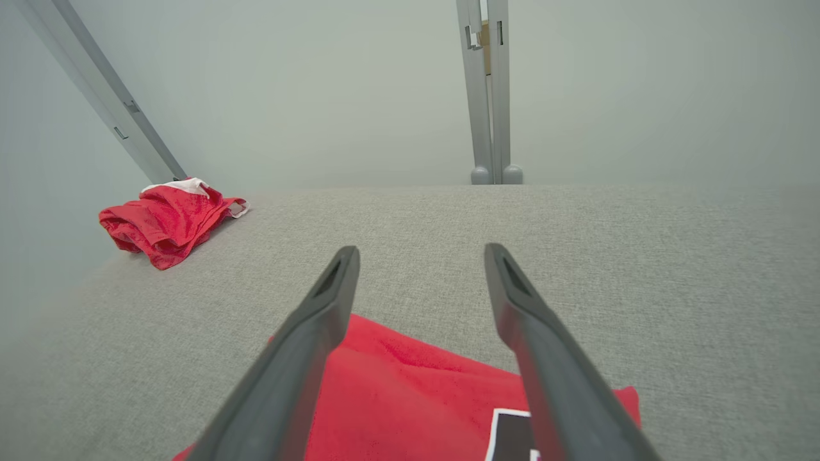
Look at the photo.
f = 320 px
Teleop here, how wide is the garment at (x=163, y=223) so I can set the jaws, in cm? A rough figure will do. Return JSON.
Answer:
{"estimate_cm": 16}
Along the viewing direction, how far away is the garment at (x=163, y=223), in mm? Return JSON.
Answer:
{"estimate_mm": 405}
